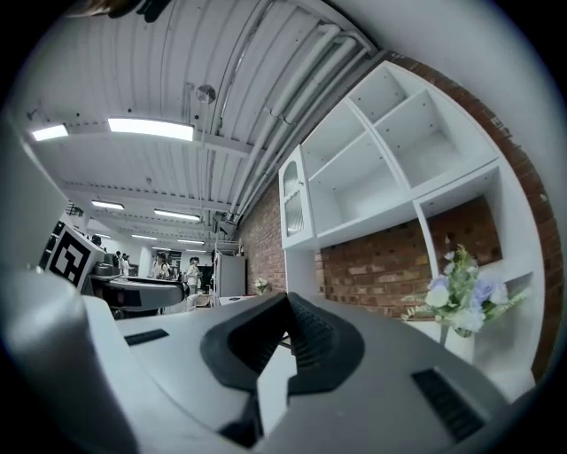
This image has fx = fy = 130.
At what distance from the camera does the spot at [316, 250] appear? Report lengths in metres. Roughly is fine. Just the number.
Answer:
1.01
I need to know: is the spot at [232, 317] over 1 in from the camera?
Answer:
yes
